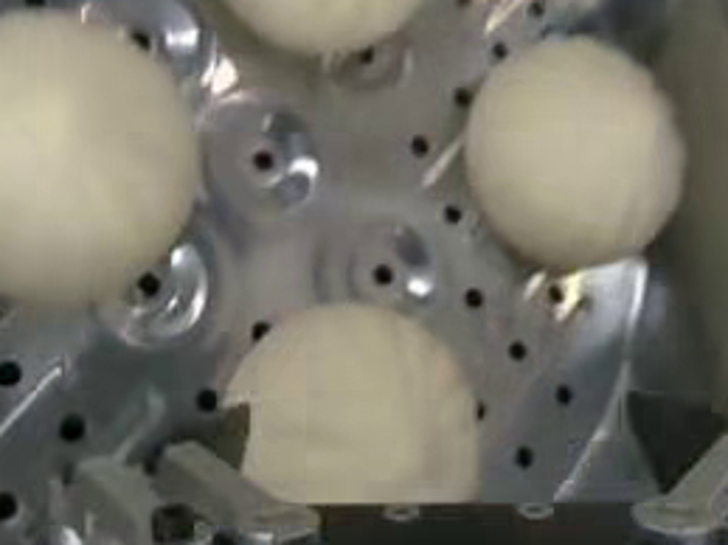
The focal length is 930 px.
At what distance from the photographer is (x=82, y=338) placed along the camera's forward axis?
0.263 m

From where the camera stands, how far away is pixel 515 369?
30.5cm

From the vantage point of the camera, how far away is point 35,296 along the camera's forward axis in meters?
0.236

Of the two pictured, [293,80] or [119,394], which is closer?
[119,394]

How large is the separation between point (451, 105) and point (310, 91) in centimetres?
4.8

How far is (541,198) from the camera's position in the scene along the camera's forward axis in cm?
29.5

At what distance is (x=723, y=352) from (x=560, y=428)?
6.0cm

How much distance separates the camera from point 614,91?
286mm

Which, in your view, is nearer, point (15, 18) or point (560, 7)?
point (15, 18)

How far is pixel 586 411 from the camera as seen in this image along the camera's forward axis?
1.003ft

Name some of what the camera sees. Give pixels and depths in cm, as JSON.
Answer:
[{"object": "steamer", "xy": [706, 178], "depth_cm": 28.6}]

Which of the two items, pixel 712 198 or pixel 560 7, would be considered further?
pixel 560 7

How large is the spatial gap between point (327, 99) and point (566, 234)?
8.8 centimetres

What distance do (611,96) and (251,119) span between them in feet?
0.371

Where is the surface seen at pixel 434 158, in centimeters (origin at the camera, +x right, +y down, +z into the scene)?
(2.3, -3.8, 30.4)

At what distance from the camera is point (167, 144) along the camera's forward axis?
238 mm

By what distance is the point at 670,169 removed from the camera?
0.934 feet

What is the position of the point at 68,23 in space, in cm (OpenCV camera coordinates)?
(-7.5, -6.4, 23.6)
